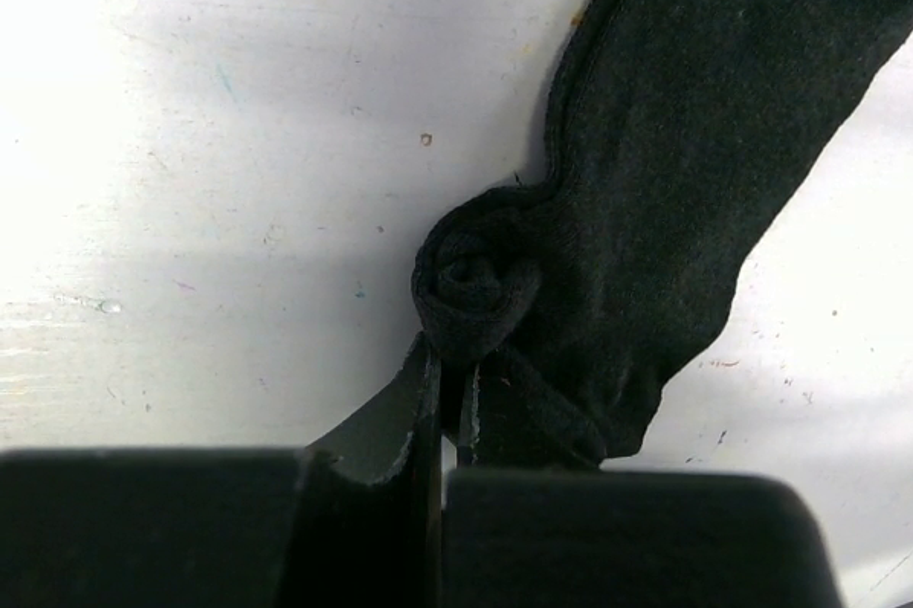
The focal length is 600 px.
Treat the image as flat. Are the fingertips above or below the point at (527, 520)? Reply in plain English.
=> In the image, the fingertips are above the point at (527, 520).
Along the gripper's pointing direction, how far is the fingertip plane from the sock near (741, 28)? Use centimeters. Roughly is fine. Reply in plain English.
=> In the pointing direction, the distance still to close between the jaws and the sock near (741, 28) is 6cm.
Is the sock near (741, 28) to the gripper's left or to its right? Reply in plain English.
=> To grasp the sock near (741, 28), the jaws have to slide right.
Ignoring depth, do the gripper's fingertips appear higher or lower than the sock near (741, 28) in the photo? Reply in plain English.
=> The gripper's fingertips are lower in the photo.
